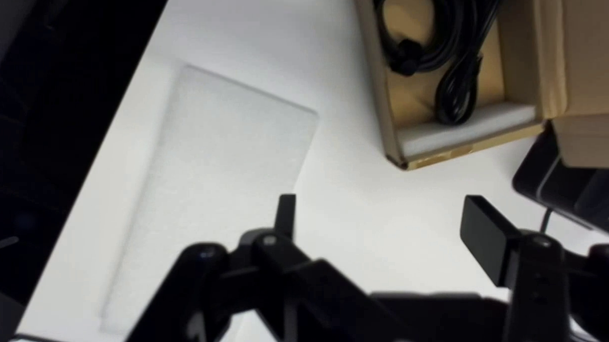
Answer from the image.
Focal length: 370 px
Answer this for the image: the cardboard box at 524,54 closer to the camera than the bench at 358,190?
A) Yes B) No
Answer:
A) Yes
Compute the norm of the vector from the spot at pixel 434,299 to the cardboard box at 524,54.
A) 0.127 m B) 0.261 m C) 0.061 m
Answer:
B) 0.261 m
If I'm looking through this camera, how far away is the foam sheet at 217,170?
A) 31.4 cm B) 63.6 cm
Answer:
A) 31.4 cm
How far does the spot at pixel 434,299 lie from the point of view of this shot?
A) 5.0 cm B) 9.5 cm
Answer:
B) 9.5 cm
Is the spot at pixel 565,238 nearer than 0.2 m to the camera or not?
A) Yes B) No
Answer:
B) No
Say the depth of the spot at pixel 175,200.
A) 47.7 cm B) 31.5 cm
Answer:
B) 31.5 cm
